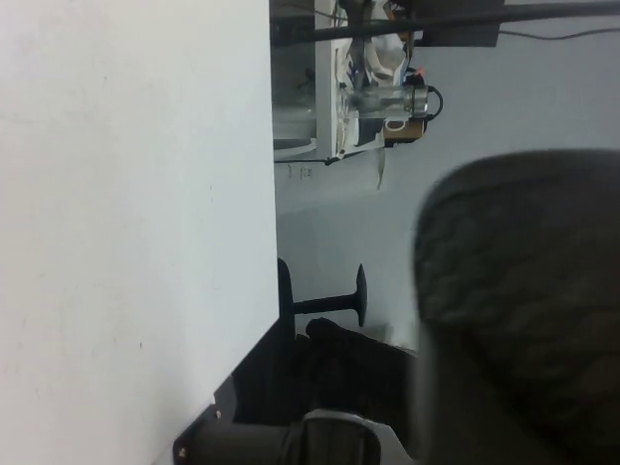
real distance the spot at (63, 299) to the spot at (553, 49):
2.66 m
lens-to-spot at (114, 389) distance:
0.40 m
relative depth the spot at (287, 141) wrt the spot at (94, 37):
1.04 m
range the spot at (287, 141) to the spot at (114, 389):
1.07 m
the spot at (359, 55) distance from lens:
1.51 m
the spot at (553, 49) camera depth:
2.59 m
